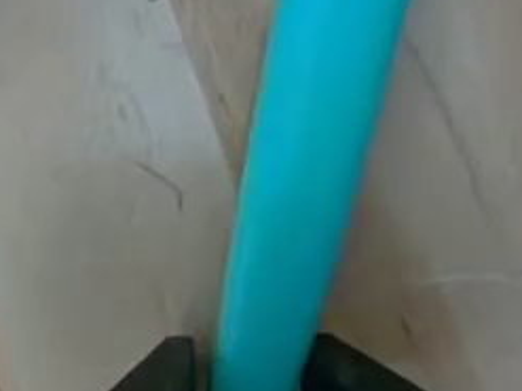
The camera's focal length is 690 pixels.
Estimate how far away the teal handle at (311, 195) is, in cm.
9.2
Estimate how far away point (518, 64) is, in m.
0.110
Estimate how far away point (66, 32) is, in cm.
10.3
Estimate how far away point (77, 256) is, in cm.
10.4
